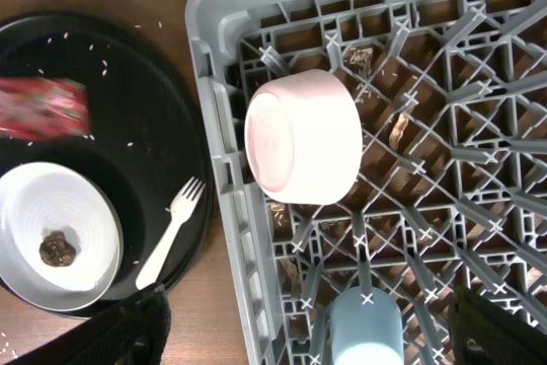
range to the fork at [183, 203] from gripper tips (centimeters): 31.7
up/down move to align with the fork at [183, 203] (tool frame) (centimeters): 10.9 down
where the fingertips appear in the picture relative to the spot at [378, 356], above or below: above
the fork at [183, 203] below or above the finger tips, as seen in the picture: above
